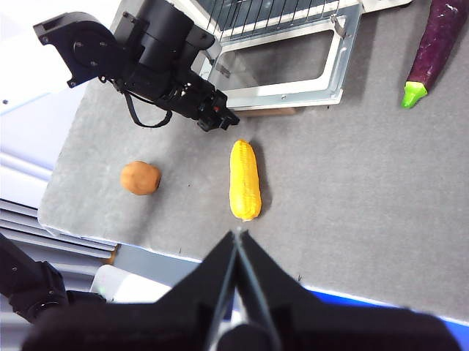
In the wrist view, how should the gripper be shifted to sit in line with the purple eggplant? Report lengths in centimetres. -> right 25.0 centimetres, up 10.9 centimetres
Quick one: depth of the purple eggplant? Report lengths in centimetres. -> about 39.4 centimetres
